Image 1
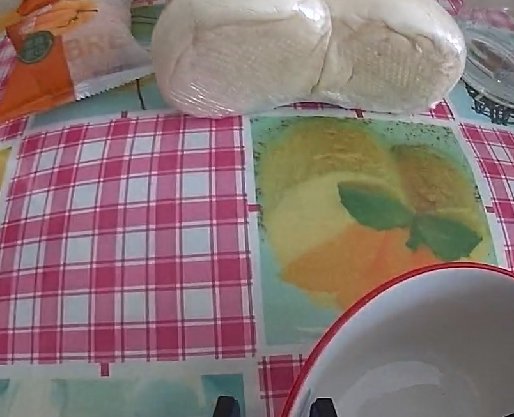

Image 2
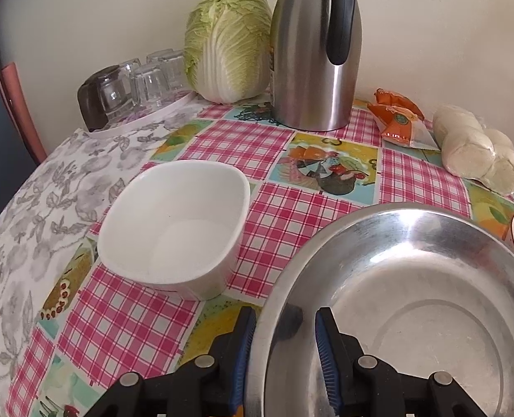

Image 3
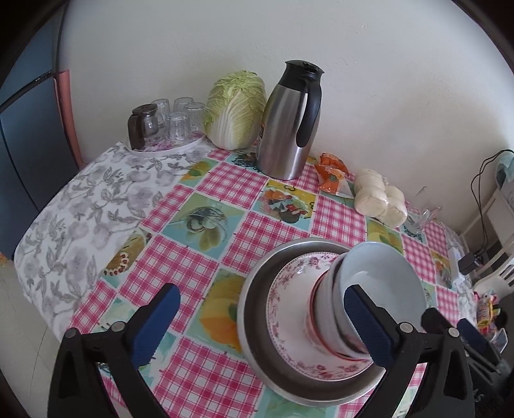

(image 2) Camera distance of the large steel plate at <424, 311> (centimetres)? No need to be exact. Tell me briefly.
The estimated depth of the large steel plate at <424, 311> from the camera is 12 centimeters.
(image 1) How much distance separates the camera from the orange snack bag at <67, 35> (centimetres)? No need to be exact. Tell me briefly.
The estimated depth of the orange snack bag at <67, 35> from the camera is 18 centimeters.
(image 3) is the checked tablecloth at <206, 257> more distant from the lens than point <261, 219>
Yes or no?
No.
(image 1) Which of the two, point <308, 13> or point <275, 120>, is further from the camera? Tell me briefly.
As for point <308, 13> and point <275, 120>, the farther away is point <275, 120>.
